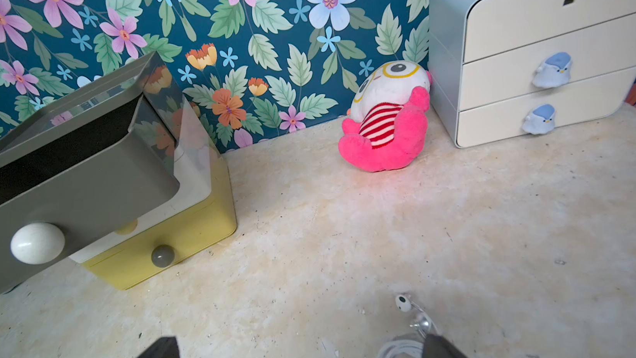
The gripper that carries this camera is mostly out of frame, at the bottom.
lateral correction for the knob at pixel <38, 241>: Left
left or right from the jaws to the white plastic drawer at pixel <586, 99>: Right
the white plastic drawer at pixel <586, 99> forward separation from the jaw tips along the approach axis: 10.1 inches
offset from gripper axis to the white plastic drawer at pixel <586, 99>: 13.2 inches to the right; 2.1 inches up
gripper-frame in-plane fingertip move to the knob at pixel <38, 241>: 7.4 inches to the left; 0.8 inches down
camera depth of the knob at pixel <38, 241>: 7.4 inches
